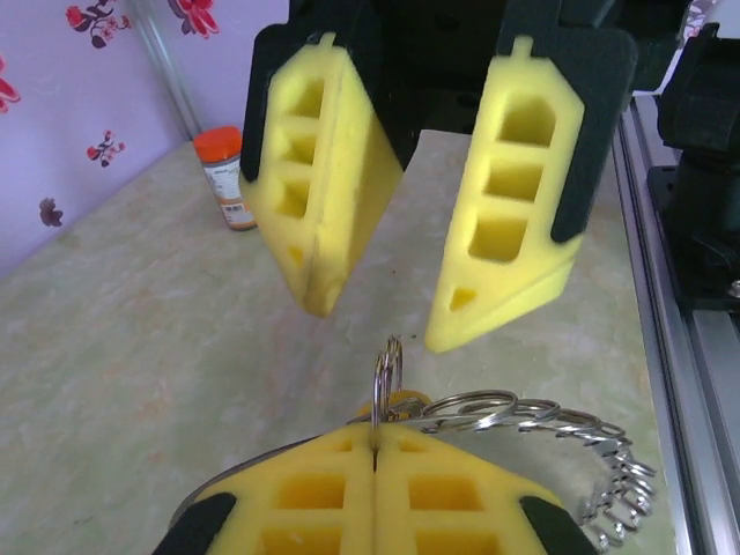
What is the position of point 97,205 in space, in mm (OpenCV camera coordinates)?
(-429, -113, 709)

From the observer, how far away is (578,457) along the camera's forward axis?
0.847 ft

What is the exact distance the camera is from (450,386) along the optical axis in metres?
0.313

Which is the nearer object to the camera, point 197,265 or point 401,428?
point 401,428

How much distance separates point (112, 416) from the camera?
351 millimetres

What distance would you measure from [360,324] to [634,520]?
223 millimetres

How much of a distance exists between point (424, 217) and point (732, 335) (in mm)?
280

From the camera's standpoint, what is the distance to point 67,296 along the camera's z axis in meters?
0.502

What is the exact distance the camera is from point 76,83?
66.9cm

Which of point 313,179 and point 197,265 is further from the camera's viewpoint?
point 197,265

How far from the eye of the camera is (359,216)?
5.01 inches

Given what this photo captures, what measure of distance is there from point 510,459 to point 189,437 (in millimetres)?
219

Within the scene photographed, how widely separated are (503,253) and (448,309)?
0.018 meters

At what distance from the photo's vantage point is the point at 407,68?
135 mm

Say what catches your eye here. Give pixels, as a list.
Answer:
- small upright split ring (384,372)

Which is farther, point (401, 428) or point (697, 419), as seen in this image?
point (697, 419)

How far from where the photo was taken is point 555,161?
0.087 metres

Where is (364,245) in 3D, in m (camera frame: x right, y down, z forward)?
(-0.002, -0.009, 0.135)
